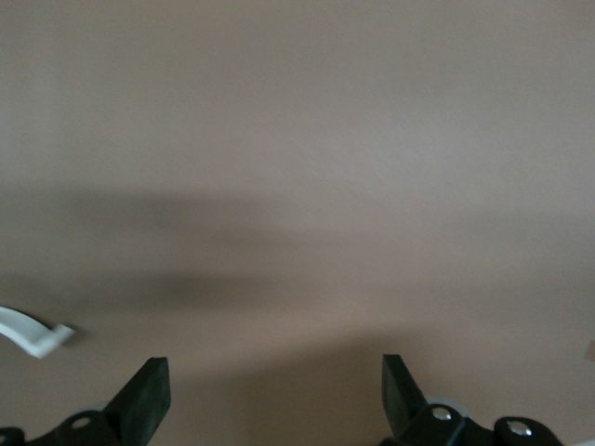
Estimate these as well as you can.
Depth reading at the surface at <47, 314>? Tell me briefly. Looking through the camera, the surface at <47, 314> is about 34.0 cm away.
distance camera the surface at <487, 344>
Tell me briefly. The surface at <487, 344> is at a depth of 39.5 cm.
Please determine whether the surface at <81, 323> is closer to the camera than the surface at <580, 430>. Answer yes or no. yes
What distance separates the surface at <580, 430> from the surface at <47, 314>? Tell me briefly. The surface at <580, 430> and the surface at <47, 314> are 59.8 cm apart.
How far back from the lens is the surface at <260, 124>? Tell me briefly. From where the picture was taken, the surface at <260, 124> is about 33.8 cm away.
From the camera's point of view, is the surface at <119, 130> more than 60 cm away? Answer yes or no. no
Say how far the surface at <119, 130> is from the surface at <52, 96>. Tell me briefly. From the surface at <119, 130> to the surface at <52, 96> it is 6.2 cm.
